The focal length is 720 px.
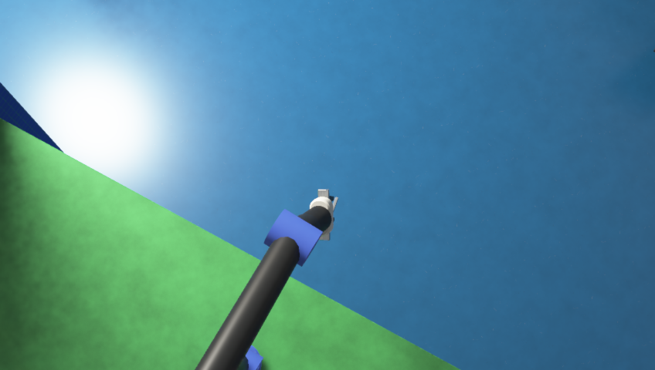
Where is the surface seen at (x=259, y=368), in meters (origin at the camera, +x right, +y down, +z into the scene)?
(-0.137, 0.374, 1.467)

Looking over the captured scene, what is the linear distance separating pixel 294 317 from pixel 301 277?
2.047 feet

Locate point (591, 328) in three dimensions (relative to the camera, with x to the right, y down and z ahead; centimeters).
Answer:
(79.9, 43.6, 218.8)

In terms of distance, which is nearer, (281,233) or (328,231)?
(281,233)

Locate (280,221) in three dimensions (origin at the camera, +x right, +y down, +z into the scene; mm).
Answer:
(-73, 58, 1136)

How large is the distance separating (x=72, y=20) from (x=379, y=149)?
1.062 metres

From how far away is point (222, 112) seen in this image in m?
2.266

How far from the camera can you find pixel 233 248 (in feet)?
5.109

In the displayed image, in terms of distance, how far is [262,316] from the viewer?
1.042m

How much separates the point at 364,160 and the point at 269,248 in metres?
1.172

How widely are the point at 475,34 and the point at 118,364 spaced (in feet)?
5.158

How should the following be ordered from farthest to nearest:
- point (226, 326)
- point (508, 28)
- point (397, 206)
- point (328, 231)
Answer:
1. point (508, 28)
2. point (397, 206)
3. point (328, 231)
4. point (226, 326)

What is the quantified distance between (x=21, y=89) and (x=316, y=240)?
1.485 m

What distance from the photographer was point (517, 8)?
8.027 feet

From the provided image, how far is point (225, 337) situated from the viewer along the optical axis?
998 mm

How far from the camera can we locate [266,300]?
105.3cm

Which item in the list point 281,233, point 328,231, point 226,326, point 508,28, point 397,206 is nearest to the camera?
point 226,326

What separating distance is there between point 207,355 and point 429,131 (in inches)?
57.91

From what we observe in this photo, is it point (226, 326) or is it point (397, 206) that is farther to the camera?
point (397, 206)

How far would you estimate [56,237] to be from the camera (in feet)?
5.027

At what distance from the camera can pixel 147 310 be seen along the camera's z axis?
150.9 centimetres

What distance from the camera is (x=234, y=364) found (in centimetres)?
98.4
